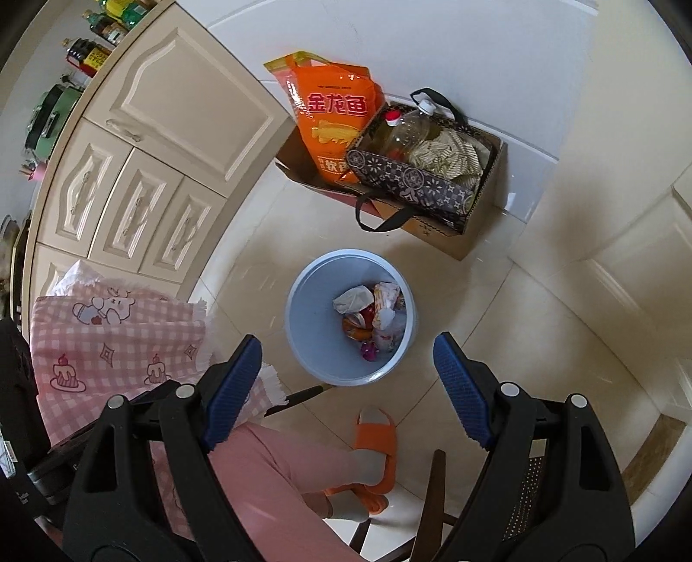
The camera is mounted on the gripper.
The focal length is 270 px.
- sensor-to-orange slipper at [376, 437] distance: 57.2 centimeters
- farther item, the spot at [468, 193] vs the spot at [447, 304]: the spot at [447, 304]
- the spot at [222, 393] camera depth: 7.4 centimeters
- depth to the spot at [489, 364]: 57.0 centimeters
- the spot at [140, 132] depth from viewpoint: 54.0 centimeters
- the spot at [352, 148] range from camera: 49.8 centimeters
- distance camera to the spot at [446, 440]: 55.6 centimeters
